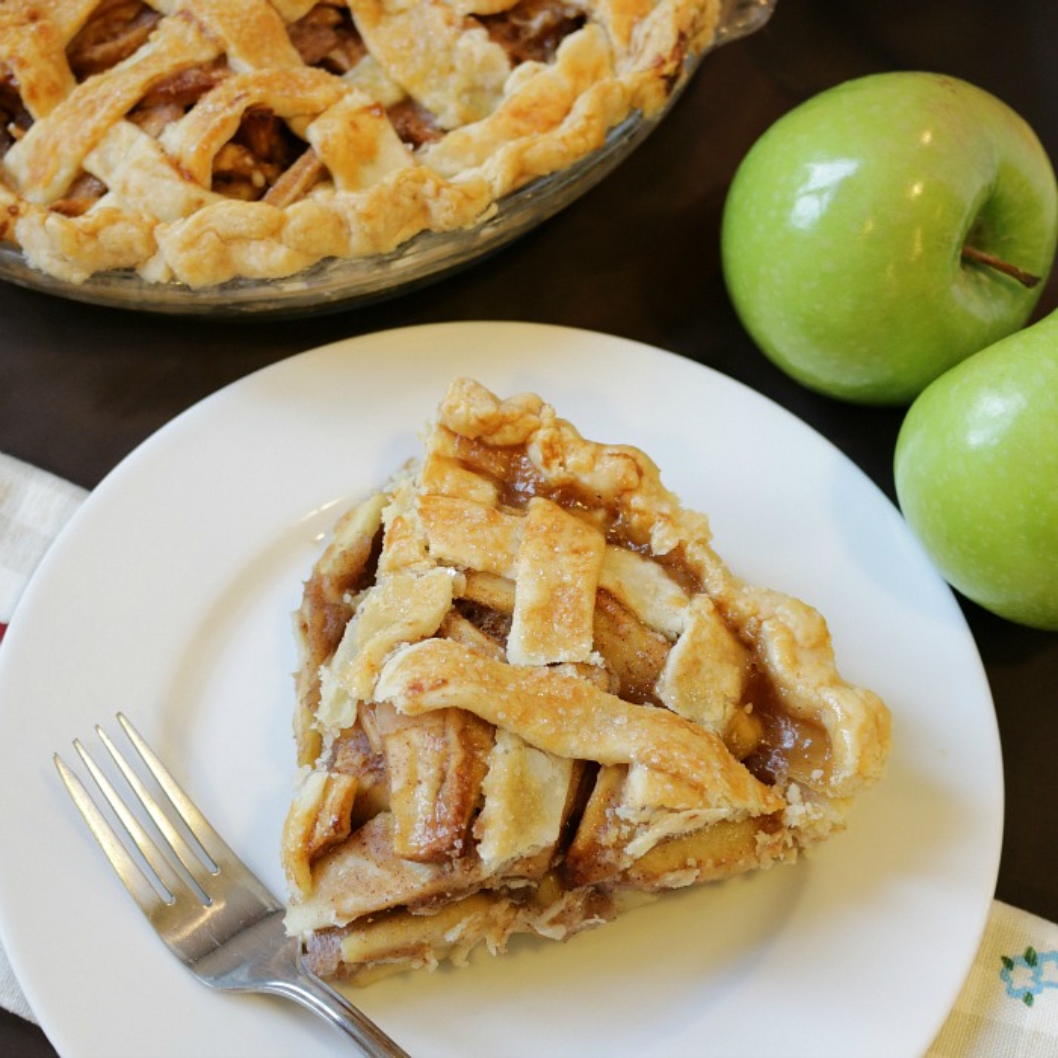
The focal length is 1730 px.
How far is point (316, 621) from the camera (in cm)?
39.1
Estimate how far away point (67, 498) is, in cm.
42.0
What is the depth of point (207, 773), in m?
0.39
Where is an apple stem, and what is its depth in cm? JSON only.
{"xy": [999, 266], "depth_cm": 42.2}
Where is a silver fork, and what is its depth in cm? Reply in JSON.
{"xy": [206, 895], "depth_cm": 36.9}
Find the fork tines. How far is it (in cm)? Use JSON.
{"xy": [135, 822], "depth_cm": 37.3}
